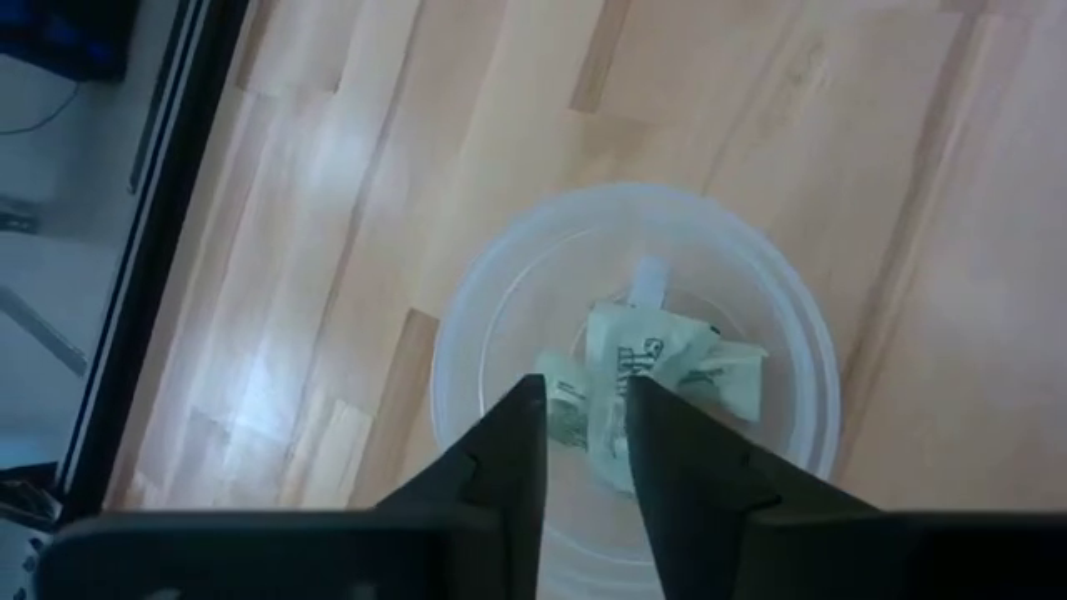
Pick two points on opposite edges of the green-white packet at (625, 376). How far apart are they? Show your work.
Real span: about 4.8 cm
Endpoints: (588, 444), (663, 310)
Span in the image = sqrt((663 - 588)^2 + (444 - 310)^2) = 154 px
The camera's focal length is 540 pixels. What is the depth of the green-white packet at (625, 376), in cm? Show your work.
Depth = focal length * real span / span in the image = 540 * 4.8 / 154 = 16.8 cm
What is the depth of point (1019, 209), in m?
0.14
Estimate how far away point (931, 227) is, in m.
0.15
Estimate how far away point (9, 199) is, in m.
2.11
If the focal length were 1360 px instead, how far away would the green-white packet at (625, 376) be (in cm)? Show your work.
Depth = focal length * real span / span in the image = 1360 * 4.8 / 154 = 42.4 cm
